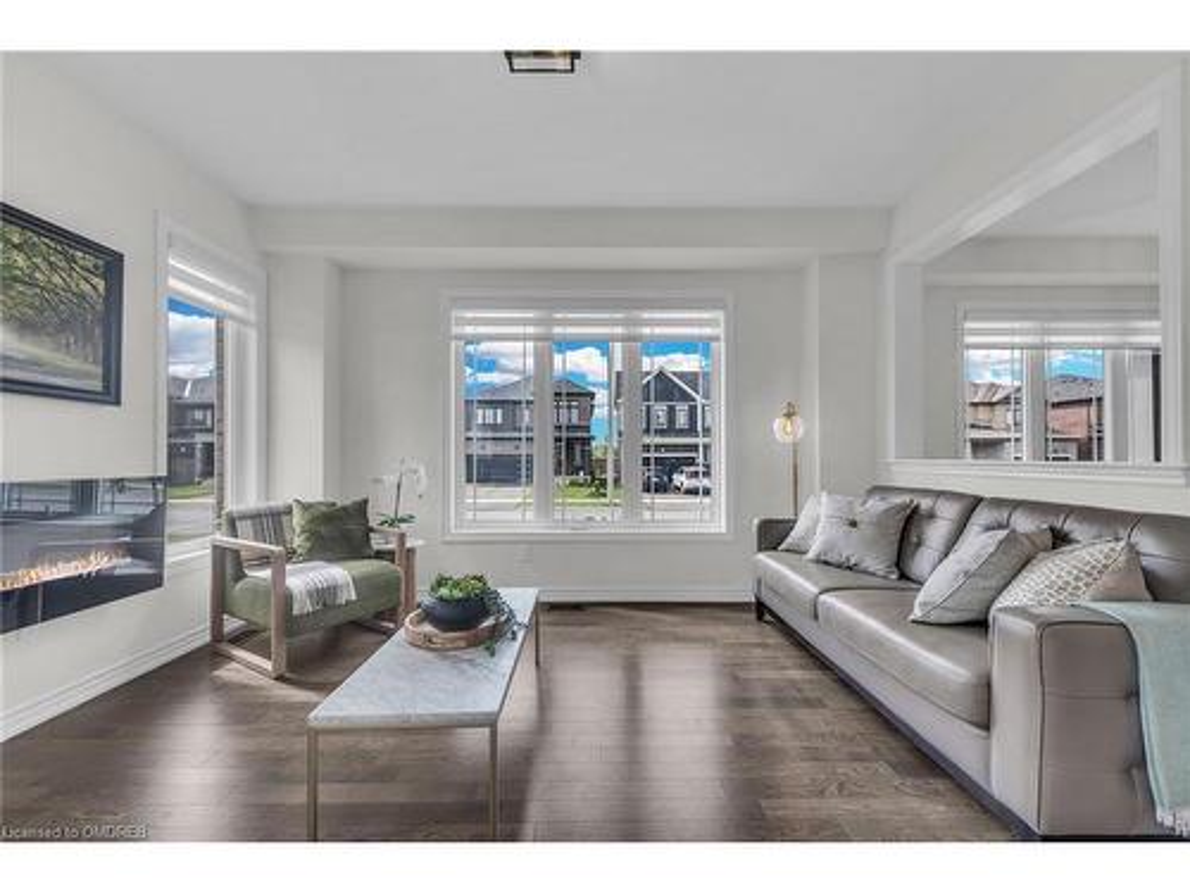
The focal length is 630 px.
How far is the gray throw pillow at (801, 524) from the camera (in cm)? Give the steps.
Opposite edges: (820, 494), (785, 552)
Physical span ≈ 41.8 cm
Apparent span = √((820 − 785)² + (552 − 494)²) = 68 px
Distance = focal length × physical span ÷ apparent span = 630 × 41.8 ÷ 68 = 387.3 cm
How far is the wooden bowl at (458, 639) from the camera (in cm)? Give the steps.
Opposite edges: (402, 627), (498, 633)
Physical span ≈ 34.7 cm
Apparent span = √((498 − 402)² + (633 − 627)²) = 96 px
Distance = focal length × physical span ÷ apparent span = 630 × 34.7 ÷ 96 = 227.7 cm
